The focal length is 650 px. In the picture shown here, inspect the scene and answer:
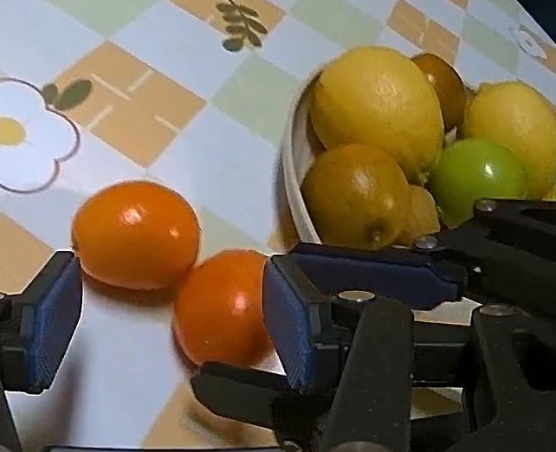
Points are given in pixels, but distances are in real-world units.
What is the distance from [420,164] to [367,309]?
0.549 ft

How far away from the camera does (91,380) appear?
191mm

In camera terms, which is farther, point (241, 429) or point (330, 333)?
point (241, 429)

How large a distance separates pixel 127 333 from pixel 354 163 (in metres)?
0.102

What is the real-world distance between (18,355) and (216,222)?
0.152 metres

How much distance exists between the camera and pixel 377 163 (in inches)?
9.62

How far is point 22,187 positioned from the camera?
216mm

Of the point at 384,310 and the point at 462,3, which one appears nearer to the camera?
the point at 384,310

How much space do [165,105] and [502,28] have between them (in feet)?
1.163

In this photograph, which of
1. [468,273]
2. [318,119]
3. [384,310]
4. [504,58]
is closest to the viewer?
[384,310]

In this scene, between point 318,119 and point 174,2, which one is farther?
point 174,2

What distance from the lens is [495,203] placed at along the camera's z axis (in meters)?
0.210

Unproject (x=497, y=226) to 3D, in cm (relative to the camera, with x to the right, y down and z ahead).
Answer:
(7.1, 0.2, 20.3)

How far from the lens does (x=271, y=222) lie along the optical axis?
0.264 metres

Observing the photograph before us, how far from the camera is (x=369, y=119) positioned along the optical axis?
261 millimetres

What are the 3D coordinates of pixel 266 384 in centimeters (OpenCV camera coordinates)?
(-0.2, 4.2, 16.9)

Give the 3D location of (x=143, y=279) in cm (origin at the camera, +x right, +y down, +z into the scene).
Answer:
(-4.1, 1.7, 19.8)

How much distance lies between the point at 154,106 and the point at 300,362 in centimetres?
18.1

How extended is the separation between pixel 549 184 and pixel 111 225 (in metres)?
0.226

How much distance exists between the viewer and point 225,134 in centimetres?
28.1

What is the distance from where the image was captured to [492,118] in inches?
12.12

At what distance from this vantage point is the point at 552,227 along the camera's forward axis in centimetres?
19.2

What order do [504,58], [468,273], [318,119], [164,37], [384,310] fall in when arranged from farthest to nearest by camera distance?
[504,58] > [164,37] > [318,119] > [468,273] > [384,310]
